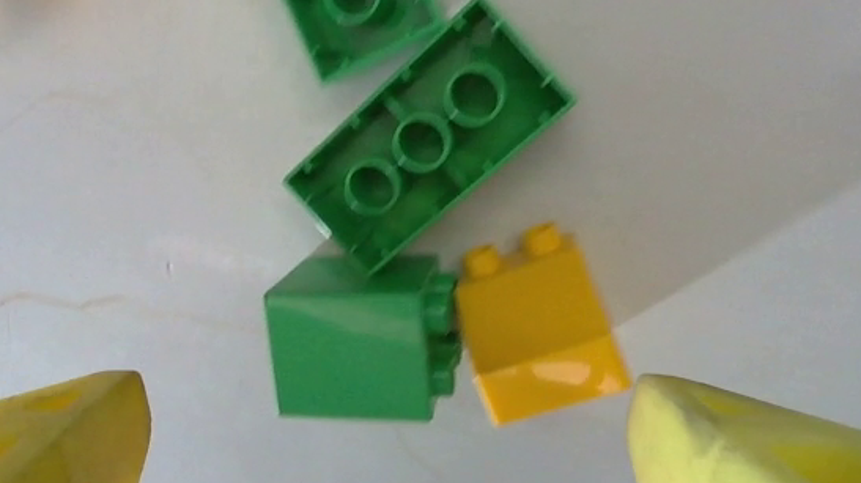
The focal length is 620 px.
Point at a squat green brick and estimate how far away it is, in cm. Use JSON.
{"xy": [353, 356], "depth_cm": 14.2}
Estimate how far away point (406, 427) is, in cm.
17.8
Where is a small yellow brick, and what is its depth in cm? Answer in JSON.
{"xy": [542, 332], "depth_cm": 13.7}
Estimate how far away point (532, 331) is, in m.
0.138
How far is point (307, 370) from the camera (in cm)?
14.6
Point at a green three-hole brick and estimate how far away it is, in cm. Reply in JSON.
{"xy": [428, 132], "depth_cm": 14.4}
